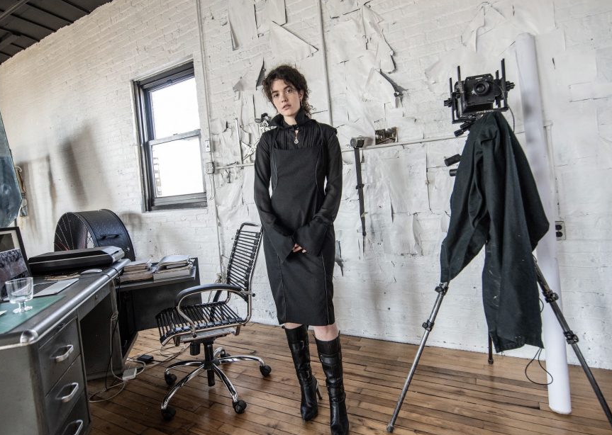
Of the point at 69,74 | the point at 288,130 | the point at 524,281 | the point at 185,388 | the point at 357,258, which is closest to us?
the point at 524,281

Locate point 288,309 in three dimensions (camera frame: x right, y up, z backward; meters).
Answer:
(-0.08, -0.45, -1.71)

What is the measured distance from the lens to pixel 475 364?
2157 mm

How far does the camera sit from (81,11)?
4331mm

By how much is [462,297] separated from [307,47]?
2.21 metres

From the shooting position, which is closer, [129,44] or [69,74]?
[129,44]

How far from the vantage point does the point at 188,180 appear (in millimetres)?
3802

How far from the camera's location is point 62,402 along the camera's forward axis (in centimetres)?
138

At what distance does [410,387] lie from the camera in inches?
78.2

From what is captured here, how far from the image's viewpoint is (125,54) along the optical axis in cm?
401

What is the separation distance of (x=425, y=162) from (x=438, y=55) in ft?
2.31

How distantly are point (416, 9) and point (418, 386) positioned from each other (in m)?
2.39

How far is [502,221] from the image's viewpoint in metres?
1.49

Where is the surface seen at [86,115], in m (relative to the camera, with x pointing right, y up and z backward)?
(-2.82, 1.32, -4.55)

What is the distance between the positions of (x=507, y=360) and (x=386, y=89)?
1966 millimetres

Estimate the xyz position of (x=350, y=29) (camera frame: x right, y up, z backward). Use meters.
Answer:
(0.34, 1.40, -2.52)

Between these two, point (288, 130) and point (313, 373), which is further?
point (313, 373)

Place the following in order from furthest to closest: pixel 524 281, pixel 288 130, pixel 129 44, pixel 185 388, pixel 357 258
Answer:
pixel 129 44 > pixel 357 258 > pixel 185 388 > pixel 288 130 > pixel 524 281

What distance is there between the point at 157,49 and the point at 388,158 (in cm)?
286

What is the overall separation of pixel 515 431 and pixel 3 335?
2055mm

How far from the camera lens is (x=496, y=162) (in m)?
1.50

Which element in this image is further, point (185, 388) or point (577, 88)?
point (185, 388)

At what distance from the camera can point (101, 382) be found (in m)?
2.40
